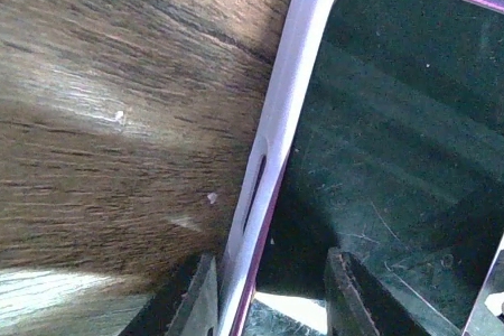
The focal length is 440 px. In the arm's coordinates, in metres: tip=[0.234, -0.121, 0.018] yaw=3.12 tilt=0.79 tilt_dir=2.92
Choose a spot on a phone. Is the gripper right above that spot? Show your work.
Phone: at (419, 73)
Going straight down, the gripper lands at: (271, 279)
Gap right in the image ~ 0.036 m
Gap up in the image ~ 0.040 m
Image right, in the arm's axes = (cos(yaw), sin(yaw)) = (cos(3.12), sin(3.12)) = (-1.000, 0.022)
Image up, in the arm's axes = (-sin(yaw), cos(yaw)) = (-0.022, -1.000)
Move = gap right * image right + gap up * image up = 0.036 * (-1.000, 0.022) + 0.040 * (-0.022, -1.000) = (-0.037, -0.039) m
Goal = tip + move = (0.234, -0.121) + (-0.037, -0.039) = (0.197, -0.160) m
Distance to move = sqrt((-0.037)**2 + (-0.039)**2) = 0.054 m
Lined up (within 0.02 m)? 0.054 >= 0.02, so no
